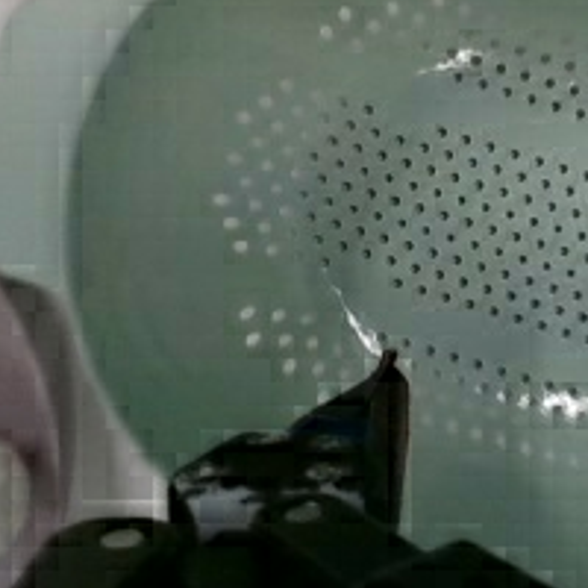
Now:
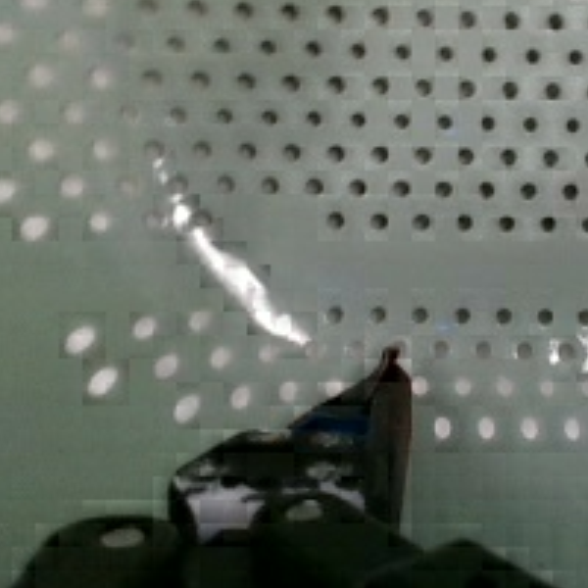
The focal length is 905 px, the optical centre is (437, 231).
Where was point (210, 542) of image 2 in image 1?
on the gripper
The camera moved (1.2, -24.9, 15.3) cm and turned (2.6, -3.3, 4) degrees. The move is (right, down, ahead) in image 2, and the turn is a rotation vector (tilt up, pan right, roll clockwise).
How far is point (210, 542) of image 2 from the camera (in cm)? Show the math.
Same point in image 1: it moves with the camera, so can't triangulate
Depth: about 10.5 cm
